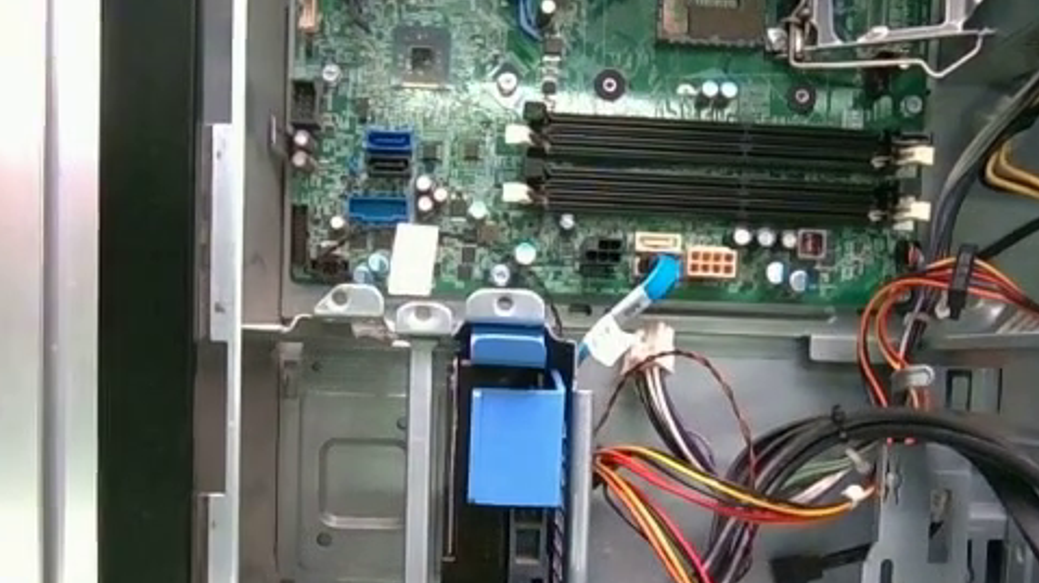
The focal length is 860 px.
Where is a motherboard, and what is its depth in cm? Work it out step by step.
Pixel: (545, 83)
Edge pixels: (294, 85), (925, 96)
Apparent size = √((925 - 294)² + (96 - 85)²) = 631 px
True size ≈ 24.2 cm
Depth = focal length × true size / apparent size = 860 × 24.2 / 631 = 33.0 cm
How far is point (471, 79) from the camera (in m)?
0.32
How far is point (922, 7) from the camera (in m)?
0.33
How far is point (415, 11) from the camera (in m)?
0.32
